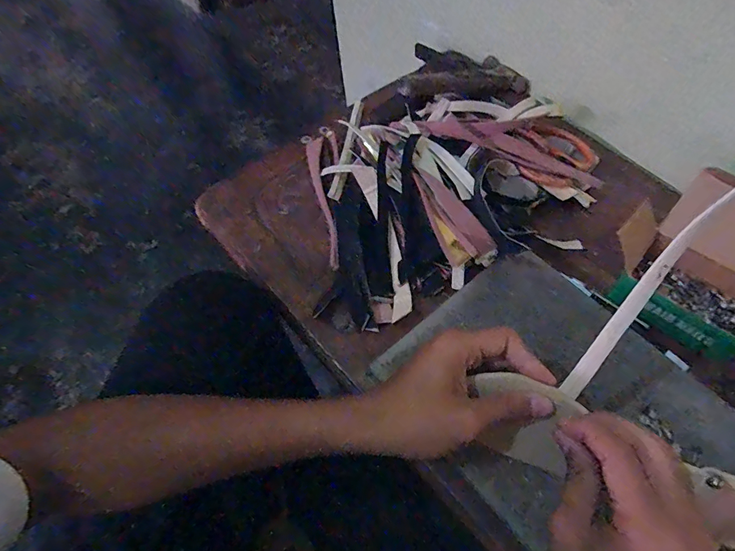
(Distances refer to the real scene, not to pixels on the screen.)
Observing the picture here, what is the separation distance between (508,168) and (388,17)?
305 millimetres

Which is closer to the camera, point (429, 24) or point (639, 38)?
point (639, 38)

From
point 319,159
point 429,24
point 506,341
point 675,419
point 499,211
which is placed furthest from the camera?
point 429,24

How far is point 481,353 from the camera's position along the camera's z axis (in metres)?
0.277

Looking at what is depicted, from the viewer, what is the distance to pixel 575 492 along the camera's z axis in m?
0.233

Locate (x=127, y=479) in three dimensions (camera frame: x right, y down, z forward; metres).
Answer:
(-0.159, 0.138, 0.288)

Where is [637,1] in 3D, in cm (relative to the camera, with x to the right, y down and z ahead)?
(30.0, -30.1, 45.9)

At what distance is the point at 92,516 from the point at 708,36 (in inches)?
28.80

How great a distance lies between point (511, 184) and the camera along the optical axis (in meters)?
0.494

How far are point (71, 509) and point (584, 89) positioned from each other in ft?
2.121

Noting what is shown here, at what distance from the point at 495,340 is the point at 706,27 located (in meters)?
0.472

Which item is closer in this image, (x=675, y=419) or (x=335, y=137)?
(x=675, y=419)

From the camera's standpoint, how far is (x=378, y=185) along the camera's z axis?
45.4 cm

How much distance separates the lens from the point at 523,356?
0.279m

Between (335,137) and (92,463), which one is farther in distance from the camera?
(335,137)

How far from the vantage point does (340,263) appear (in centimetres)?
45.4

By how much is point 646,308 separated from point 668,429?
0.385ft

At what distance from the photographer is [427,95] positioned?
542 mm

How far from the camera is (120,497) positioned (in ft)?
0.936

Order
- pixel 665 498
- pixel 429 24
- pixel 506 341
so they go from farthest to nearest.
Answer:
pixel 429 24 → pixel 506 341 → pixel 665 498

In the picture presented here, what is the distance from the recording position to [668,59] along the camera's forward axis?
49.7cm

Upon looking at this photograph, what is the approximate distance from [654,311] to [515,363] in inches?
8.38

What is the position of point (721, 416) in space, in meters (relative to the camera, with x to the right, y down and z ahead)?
(0.314, 0.126, 0.340)
